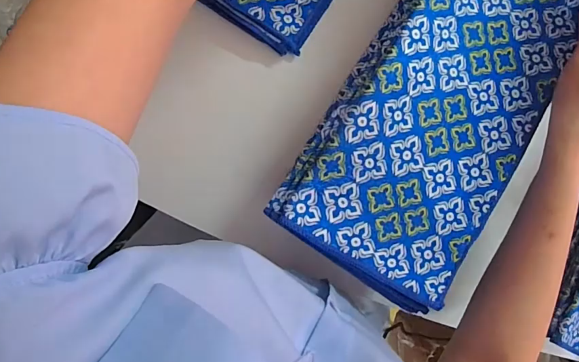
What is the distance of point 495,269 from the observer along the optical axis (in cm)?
31.4

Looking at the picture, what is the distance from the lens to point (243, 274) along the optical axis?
0.239 meters

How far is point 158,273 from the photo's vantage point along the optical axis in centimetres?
17.2

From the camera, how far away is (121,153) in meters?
0.153

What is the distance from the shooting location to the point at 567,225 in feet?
0.904

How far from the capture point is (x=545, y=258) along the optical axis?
0.276 m

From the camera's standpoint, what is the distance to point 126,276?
6.23 inches

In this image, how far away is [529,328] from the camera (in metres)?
0.280
